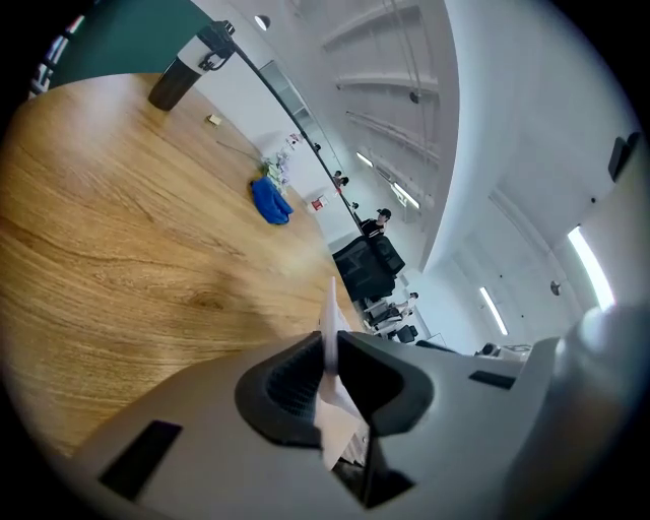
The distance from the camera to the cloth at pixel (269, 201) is 0.349 meters.
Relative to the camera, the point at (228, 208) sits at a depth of 0.245 meters.
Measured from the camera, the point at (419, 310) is 3.754 meters away.
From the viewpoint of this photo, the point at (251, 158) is 0.457 meters away.
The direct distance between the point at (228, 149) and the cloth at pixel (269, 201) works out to 0.219 meters.
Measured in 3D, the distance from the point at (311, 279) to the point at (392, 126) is 4.803 meters.
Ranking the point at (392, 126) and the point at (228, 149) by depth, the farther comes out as the point at (392, 126).
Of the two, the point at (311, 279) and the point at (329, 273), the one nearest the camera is the point at (311, 279).
